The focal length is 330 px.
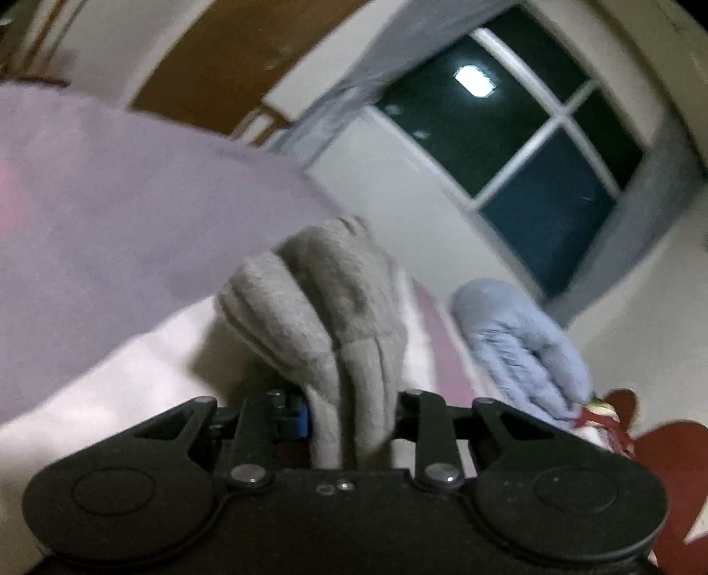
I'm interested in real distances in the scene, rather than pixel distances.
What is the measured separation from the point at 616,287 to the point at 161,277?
94.04 inches

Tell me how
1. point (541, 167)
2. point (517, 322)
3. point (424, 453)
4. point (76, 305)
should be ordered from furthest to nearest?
point (541, 167) > point (517, 322) > point (76, 305) > point (424, 453)

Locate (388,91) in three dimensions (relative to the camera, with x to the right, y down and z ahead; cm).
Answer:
(21.7, -112.8, 150.5)

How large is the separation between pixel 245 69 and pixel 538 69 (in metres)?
1.690

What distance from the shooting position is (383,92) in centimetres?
148.9

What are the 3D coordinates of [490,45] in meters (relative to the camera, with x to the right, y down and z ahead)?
(0.821, -1.482, 1.343)

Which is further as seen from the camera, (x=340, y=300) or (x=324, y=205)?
(x=324, y=205)

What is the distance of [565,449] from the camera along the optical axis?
0.059 meters

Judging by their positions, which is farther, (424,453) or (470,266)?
(470,266)

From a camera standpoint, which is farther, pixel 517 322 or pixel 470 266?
pixel 470 266

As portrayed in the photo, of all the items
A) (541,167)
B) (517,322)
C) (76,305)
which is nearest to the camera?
(76,305)

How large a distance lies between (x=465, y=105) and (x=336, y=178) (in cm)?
84.5

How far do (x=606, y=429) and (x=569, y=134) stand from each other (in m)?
1.643

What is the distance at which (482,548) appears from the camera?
38 mm

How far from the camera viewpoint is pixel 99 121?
0.748 feet

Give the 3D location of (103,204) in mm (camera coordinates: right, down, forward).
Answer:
(-167, -66, 173)

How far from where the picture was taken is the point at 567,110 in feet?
4.644

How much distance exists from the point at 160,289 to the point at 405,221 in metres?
1.585

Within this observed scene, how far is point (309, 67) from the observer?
4.532 feet

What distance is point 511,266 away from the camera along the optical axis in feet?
5.650

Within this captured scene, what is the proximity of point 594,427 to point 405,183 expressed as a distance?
140.2 centimetres

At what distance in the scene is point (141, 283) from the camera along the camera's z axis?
0.160 metres

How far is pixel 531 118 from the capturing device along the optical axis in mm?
1471
